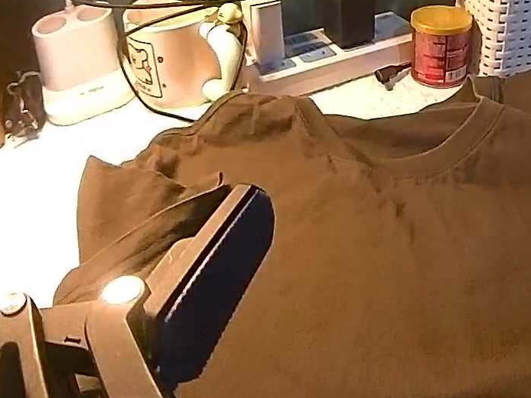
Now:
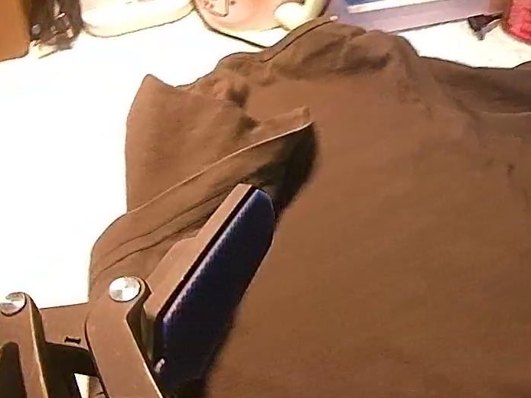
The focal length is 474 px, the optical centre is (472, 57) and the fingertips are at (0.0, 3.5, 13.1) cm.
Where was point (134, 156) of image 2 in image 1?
[83, 223]
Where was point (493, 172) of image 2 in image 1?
[387, 211]
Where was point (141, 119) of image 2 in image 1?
[88, 193]
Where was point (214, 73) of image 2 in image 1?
[148, 149]
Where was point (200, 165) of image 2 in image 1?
[133, 225]
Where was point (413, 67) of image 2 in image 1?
[315, 125]
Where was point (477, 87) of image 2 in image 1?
[374, 136]
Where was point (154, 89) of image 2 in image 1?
[97, 167]
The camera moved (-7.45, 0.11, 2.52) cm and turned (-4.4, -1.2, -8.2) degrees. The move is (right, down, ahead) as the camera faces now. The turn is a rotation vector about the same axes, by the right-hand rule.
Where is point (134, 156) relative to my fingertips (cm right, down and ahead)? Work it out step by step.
In image 1: (83, 223)
Lens distortion: too large to triangulate
Depth by eye ≈ 18.4 cm
Right of the camera ≈ -16.5 cm
Down from the camera ≈ 4.8 cm
Offset = (right, down, depth) - fingertips = (-16.5, 4.8, 18.4) - (0.0, 3.5, 13.1) = (-16.5, 1.3, 5.3) cm
Between the fingers? no
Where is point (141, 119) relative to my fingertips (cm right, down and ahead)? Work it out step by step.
In image 1: (88, 193)
Lens distortion: too large to triangulate
Depth by eye ≈ 19.7 cm
Right of the camera ≈ -16.9 cm
Down from the camera ≈ 3.2 cm
Offset = (right, down, depth) - fingertips = (-16.9, 3.2, 19.7) - (0.0, 3.5, 13.1) = (-16.9, -0.3, 6.6) cm
Between the fingers? no
